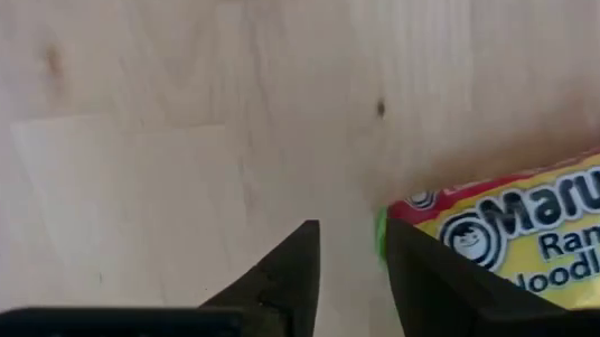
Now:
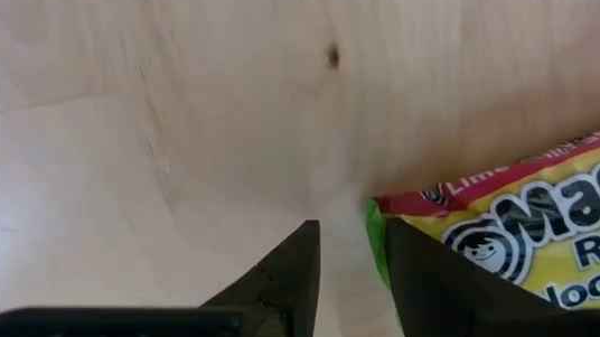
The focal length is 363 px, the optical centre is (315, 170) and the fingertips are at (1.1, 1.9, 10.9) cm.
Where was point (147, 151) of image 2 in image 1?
[238, 166]
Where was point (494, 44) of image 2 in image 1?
[495, 104]
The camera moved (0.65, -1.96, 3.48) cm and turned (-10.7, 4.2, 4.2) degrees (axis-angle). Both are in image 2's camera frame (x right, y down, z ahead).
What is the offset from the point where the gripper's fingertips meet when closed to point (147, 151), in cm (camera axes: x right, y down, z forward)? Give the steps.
Match in image 1: (238, 166)
Lens distortion: small
Corrected for the turn = (238, 166) rotated by (10.7, -4.2, -4.2) degrees = (205, 104)
Disparity in x = 205 - 147 = 58 px
Pixels from centre = 205 - 315 = -110 px
Depth = (focal length * move right - pixels from centre * move ahead) / disparity = (363 * 0.65 - (-110) * 3.48) / 58 = (235.95 - (-382.8)) / 58 = 618.75 / 58 = 10.7 cm
Right of the camera = (x - centre x) * depth / focal length = (147 - 315) * 10.7 / 363 = -5.0 cm
Down from the camera = (y - centre y) * depth / focal length = (151 - 170) * 10.7 / 363 = -0.6 cm
From the fingertips = (right, down, depth) - fingertips = (-5.0, -0.6, 10.7) - (1.1, 1.9, 10.9) = (-6.1, -2.5, -0.2) cm
Would closing now pinch that exact spot? no
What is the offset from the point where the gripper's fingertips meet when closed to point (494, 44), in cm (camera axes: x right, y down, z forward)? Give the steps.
Match in image 1: (495, 104)
Lens distortion: small
Corrected for the turn = (495, 104) rotated by (10.7, -4.2, -4.2) degrees = (464, 21)
Disparity in x = 464 - 494 = -30 px
Pixels from centre = 464 - 315 = 149 px
Depth = (focal length * move right - pixels from centre * move ahead) / disparity = (363 * 0.65 - 149 * 3.48) / (-30) = (235.95 - 518.52) / (-30) = -282.57 / (-30) = 9.4 cm
Right of the camera = (x - centre x) * depth / focal length = (494 - 315) * 9.4 / 363 = 4.6 cm
Down from the camera = (y - centre y) * depth / focal length = (44 - 170) * 9.4 / 363 = -3.3 cm
From the fingertips = (right, down, depth) - fingertips = (4.6, -3.3, 9.4) - (1.1, 1.9, 10.9) = (3.5, -5.2, -1.5) cm
Would closing now pinch that exact spot? no
